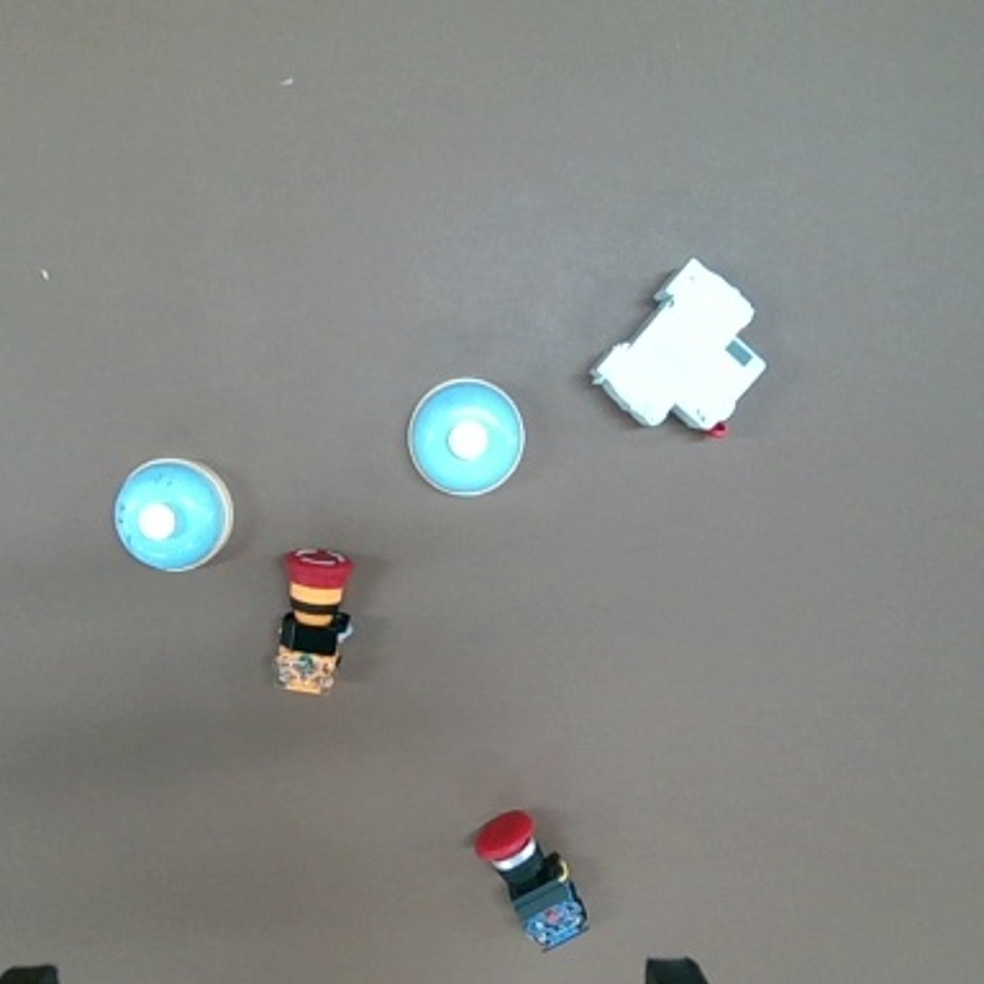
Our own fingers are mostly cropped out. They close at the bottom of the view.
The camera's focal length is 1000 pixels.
In the photo, the red cap @ [313, 565] is found to the left of the gripper.
The TCP, moving up or down in the tool frame to center on the red cap @ [313, 565], needs to go 45 millimetres up.
